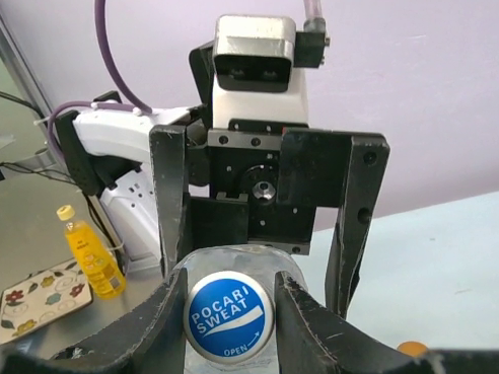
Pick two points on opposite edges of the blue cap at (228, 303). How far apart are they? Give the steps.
Physical size ≈ 2.9 cm
Edges: (228, 271), (228, 364)
Size in the image = 364 - 271 = 93 px
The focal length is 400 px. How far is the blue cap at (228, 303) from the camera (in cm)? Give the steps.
Depth = focal length · physical size / size in the image = 400 · 2.9 / 93 = 12.5 cm
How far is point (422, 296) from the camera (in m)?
0.652
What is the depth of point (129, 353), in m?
0.073
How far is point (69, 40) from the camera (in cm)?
68.1
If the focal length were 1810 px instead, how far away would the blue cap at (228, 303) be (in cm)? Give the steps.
Depth = focal length · physical size / size in the image = 1810 · 2.9 / 93 = 56.4 cm
